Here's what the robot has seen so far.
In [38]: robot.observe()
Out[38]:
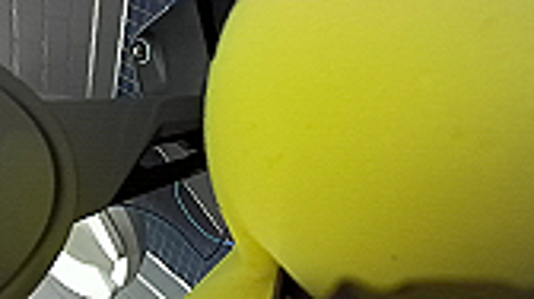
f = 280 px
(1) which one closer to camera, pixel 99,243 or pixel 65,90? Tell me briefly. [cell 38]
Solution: Pixel 99,243 is nearer.
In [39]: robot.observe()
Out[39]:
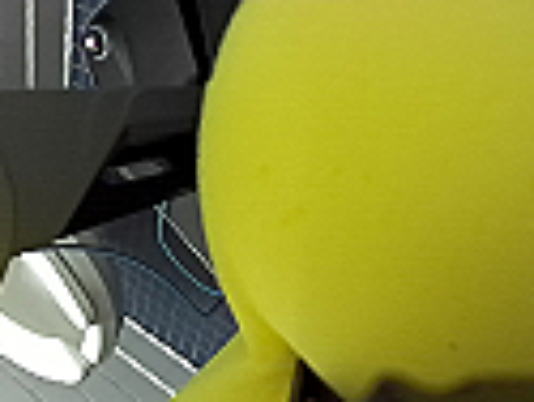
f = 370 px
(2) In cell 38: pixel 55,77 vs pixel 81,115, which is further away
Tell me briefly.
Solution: My answer is pixel 55,77.
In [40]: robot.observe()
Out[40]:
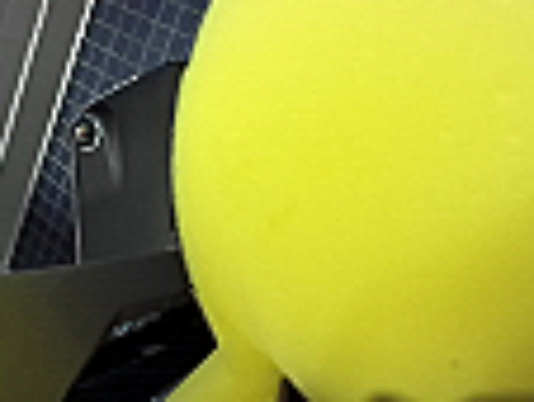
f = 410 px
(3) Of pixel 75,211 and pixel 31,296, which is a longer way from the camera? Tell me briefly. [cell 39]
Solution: The farther one is pixel 31,296.
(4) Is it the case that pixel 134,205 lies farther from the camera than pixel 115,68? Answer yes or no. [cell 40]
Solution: no
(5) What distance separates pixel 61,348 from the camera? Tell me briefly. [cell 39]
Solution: Depth: 778 mm.
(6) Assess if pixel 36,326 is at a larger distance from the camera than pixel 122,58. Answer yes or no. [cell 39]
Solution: yes
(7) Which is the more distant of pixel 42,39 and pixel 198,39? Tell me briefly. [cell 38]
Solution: Pixel 42,39, I'd say.
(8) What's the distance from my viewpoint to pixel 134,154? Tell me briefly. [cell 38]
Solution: The depth is 206 mm.
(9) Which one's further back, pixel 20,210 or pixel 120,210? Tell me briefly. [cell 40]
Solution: The more distant is pixel 20,210.
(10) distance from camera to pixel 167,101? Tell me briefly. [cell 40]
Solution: Looks like 551 mm.
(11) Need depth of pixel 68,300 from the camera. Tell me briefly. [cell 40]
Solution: The camera is 160 mm from pixel 68,300.
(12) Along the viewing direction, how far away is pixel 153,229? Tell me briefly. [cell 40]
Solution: About 544 mm from the camera.
